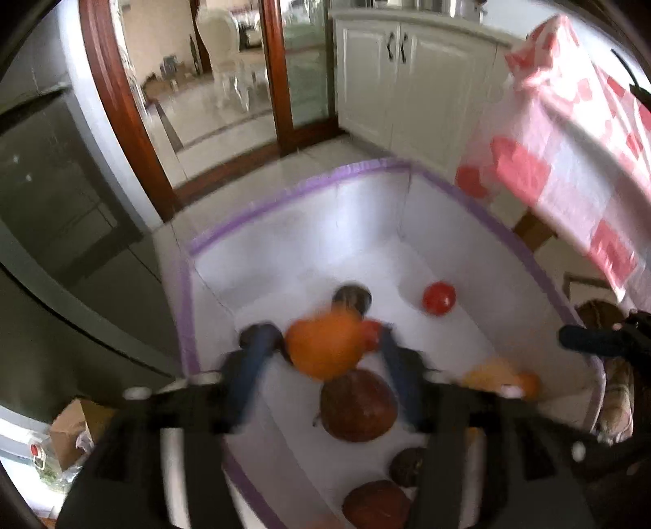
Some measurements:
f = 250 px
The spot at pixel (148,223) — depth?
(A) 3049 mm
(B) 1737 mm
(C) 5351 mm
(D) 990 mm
(D)
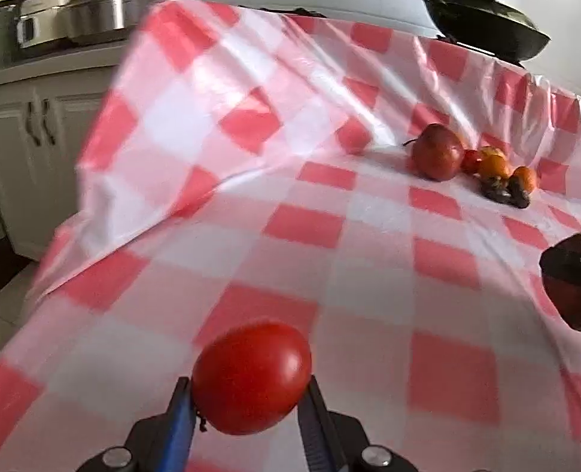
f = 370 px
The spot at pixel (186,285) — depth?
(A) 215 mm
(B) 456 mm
(A)
